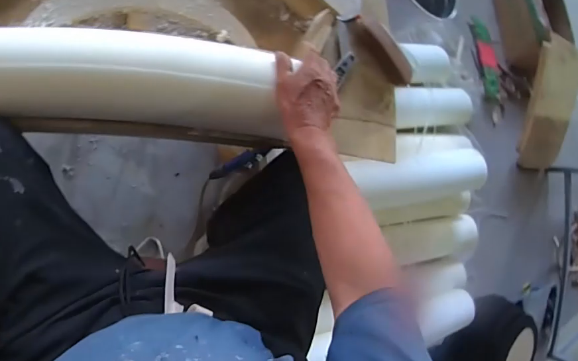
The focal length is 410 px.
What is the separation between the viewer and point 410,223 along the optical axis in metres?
1.258

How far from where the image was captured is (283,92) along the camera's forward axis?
551mm

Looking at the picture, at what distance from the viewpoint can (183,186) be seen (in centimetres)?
105.1

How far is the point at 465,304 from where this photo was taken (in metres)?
1.316

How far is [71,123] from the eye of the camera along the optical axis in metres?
0.500

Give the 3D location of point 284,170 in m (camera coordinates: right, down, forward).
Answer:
(-0.008, -0.015, 0.657)

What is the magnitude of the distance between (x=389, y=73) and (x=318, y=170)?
478 mm

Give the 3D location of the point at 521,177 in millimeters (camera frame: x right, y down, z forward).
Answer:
(1221, -68, 1866)

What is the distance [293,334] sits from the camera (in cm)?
54.9

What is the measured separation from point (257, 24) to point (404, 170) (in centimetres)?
64.9

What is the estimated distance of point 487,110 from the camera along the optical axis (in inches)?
66.01

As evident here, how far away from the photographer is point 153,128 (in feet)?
1.854

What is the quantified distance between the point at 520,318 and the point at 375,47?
1124 millimetres

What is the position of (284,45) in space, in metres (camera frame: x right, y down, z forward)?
(0.005, -0.253, 0.753)

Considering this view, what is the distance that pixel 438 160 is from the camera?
1231mm
